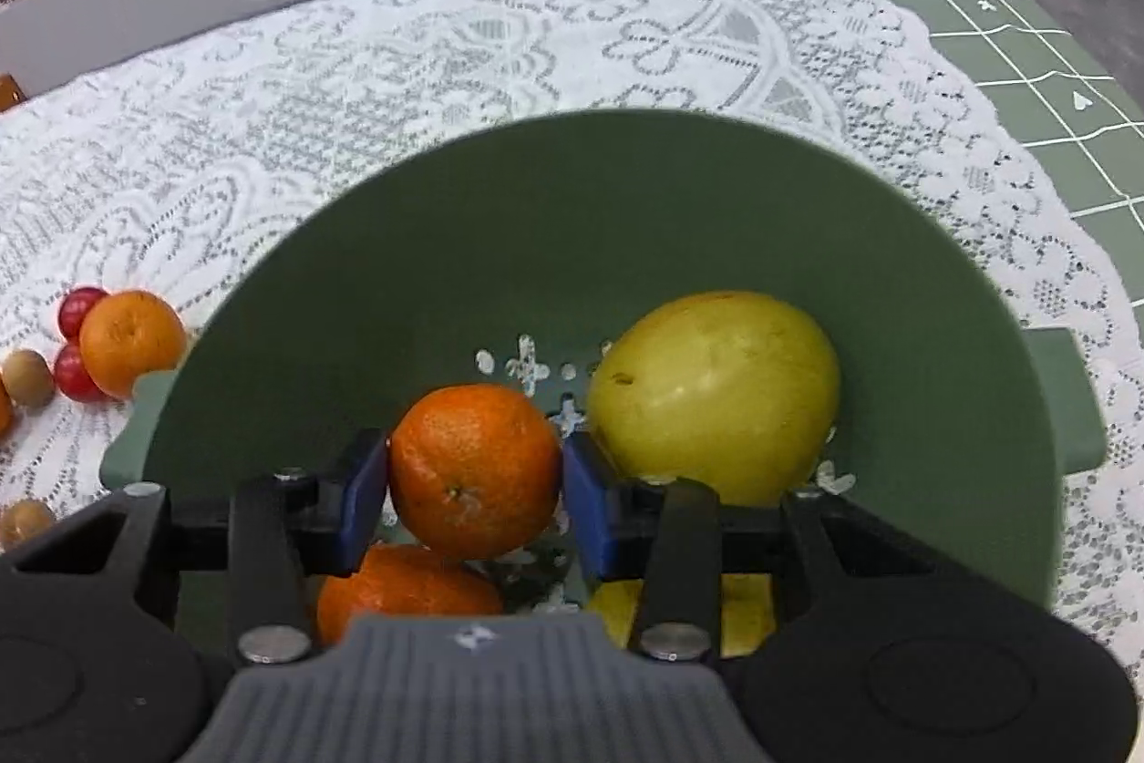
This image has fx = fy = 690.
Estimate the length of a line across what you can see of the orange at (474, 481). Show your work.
True size ≈ 3.9 cm
Opposite edges: (474, 385), (474, 559)
Size in pixels = 559 − 385 = 174 px
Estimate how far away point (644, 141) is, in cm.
17.9
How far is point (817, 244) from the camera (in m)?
0.161
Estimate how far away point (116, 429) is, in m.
0.255
